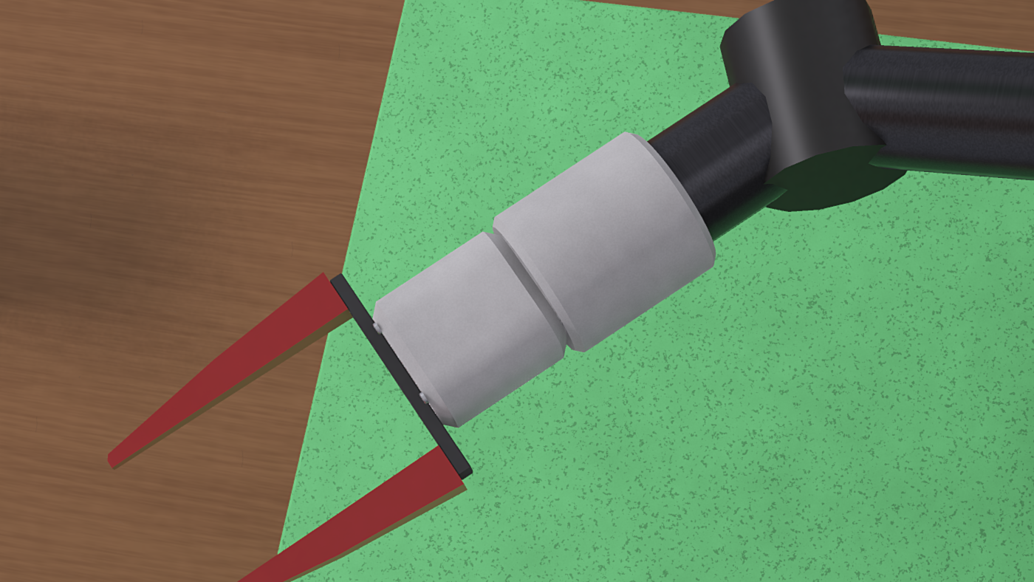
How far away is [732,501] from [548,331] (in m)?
0.311

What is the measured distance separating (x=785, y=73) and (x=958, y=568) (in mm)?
350

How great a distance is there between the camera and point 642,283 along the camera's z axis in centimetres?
85.4

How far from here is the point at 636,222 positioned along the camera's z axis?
0.846 m

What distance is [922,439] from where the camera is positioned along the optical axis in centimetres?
112.3

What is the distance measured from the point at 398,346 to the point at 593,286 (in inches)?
3.15

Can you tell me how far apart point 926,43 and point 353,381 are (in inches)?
14.39

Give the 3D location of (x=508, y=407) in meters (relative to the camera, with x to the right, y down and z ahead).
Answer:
(-0.005, 0.063, 1.164)

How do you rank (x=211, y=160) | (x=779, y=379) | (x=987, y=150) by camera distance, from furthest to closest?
(x=211, y=160) > (x=779, y=379) > (x=987, y=150)

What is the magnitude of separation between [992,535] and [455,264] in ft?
1.269

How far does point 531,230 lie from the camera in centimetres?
85.0

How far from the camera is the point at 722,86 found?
1.201m

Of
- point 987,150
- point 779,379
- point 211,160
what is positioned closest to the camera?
point 987,150

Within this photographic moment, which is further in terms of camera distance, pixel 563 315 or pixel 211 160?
pixel 211 160

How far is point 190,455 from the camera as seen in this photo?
215.0 cm

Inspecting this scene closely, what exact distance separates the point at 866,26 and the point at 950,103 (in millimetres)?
62

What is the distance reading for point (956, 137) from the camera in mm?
833

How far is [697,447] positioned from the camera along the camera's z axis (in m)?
1.141

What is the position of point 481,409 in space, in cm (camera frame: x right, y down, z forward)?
(-1.4, 4.8, 86.9)

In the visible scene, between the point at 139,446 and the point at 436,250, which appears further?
the point at 436,250

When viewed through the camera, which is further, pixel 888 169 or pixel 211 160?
pixel 211 160

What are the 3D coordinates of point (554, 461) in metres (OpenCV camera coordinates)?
(0.020, 0.091, 1.151)

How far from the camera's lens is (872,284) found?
115.3 centimetres
